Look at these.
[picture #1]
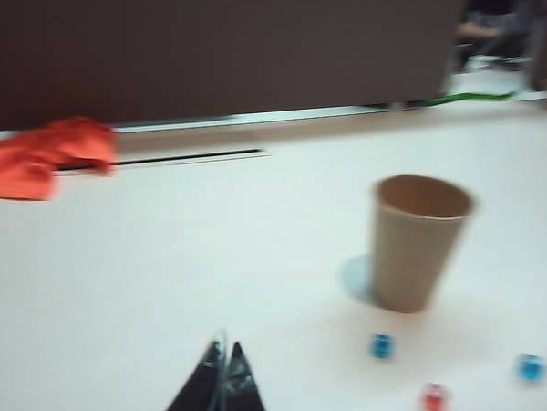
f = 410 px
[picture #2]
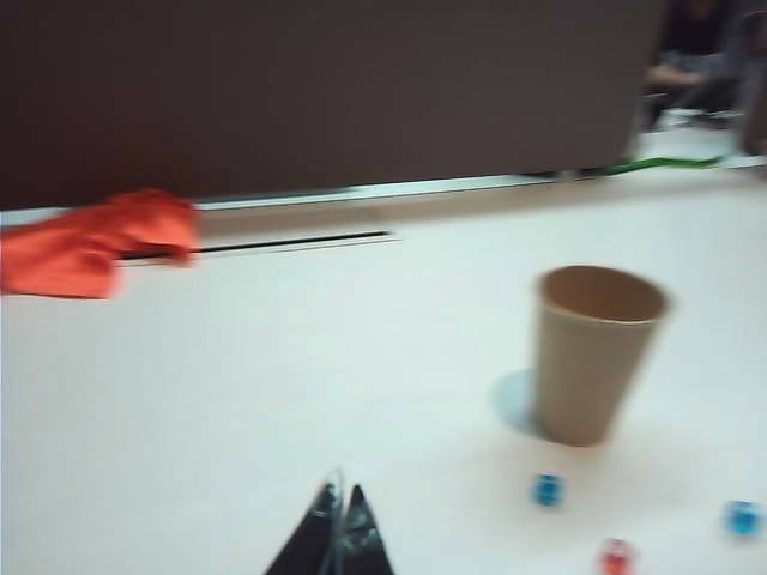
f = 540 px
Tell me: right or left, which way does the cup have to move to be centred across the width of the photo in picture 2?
left

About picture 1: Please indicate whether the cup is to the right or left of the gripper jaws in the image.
right

